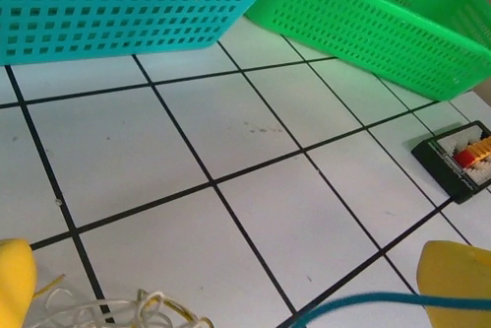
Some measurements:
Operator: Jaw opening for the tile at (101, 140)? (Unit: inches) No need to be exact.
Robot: 4
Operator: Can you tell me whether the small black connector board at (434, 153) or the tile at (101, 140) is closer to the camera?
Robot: tile
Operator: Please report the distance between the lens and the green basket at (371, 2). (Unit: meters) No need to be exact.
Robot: 0.38
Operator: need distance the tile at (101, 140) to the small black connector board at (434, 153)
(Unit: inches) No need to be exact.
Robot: 13
